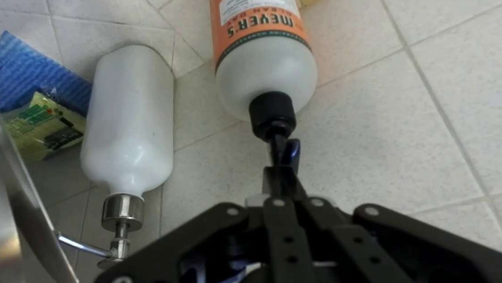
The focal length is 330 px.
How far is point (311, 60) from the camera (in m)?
0.206
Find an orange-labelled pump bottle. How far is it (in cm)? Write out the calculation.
Location: (266, 58)
Edges: (213, 57), (311, 51)
Apparent size = sqrt((311 - 213)**2 + (57 - 51)**2) = 98 px
True size ~ 6.3 cm
Distance = focal length * true size / apparent size = 330 * 6.3 / 98 = 21.2 cm
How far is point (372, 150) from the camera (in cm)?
20.5
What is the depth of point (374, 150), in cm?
20.4
